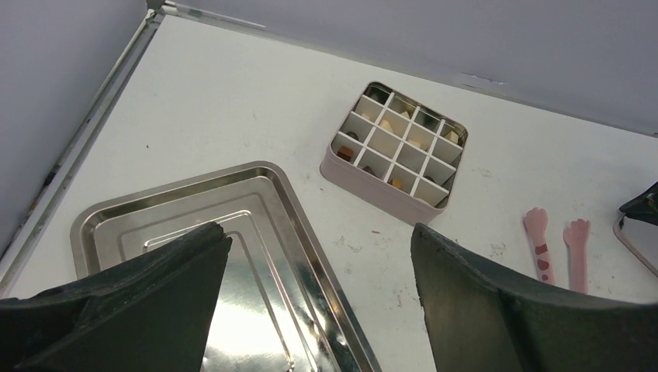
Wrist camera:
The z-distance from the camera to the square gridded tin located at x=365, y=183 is 46.4 cm.
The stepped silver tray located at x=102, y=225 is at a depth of 38.8 cm.
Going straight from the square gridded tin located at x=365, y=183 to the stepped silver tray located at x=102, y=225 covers 32.8 cm.
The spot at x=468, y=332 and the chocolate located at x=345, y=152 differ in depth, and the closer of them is the spot at x=468, y=332.
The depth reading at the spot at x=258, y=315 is 38.1 cm.
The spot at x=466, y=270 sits 8.9 cm from the camera.
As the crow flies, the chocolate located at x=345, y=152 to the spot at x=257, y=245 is 17.5 cm.
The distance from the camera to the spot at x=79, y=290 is 7.5 cm.
